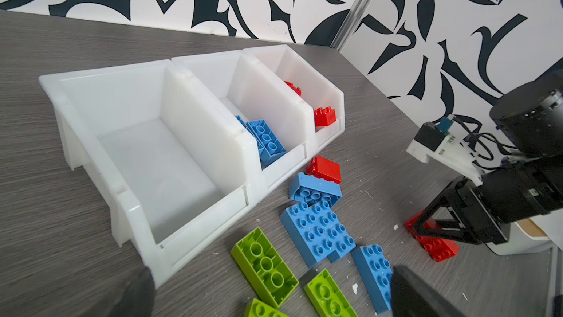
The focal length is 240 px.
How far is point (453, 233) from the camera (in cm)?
31.4
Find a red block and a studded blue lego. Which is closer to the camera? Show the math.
Red block: at (322, 167), depth: about 35.0 cm
Studded blue lego: at (319, 236), depth: about 28.3 cm
Depths: 28.3 < 35.0
Closer: studded blue lego
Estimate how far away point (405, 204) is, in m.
0.42
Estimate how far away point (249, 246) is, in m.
0.24
